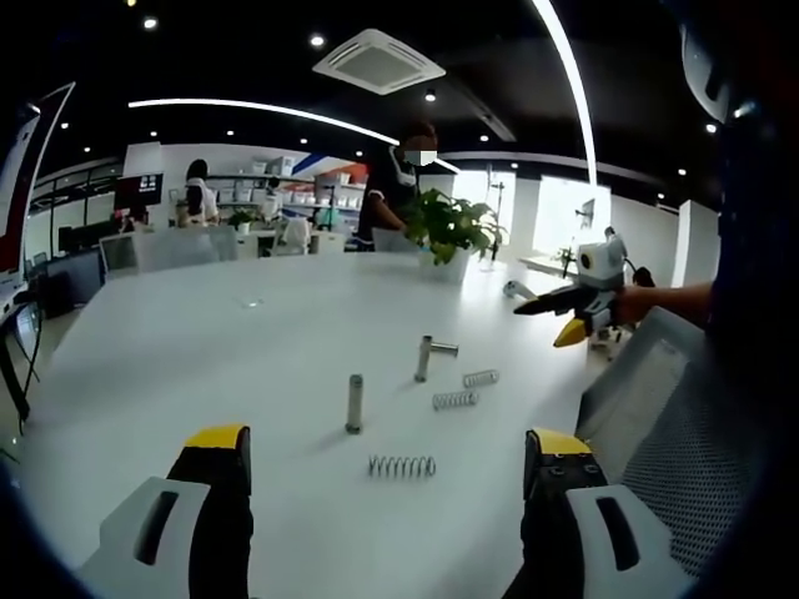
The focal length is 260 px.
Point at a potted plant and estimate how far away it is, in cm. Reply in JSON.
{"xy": [451, 230], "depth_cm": 84.3}
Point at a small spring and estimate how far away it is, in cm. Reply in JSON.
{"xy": [487, 377], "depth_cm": 33.6}
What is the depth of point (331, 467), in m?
0.181
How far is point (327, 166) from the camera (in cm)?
517.7
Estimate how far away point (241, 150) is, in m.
4.059
